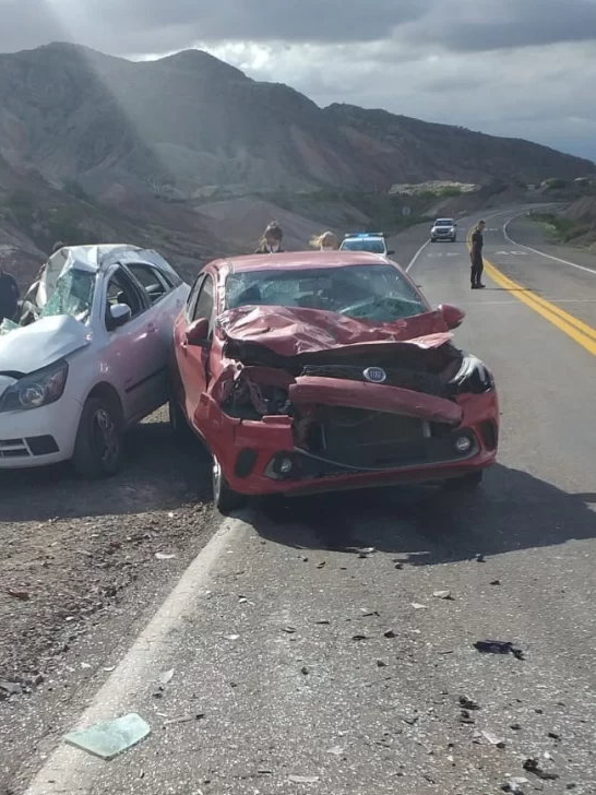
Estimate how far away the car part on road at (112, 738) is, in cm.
402.7
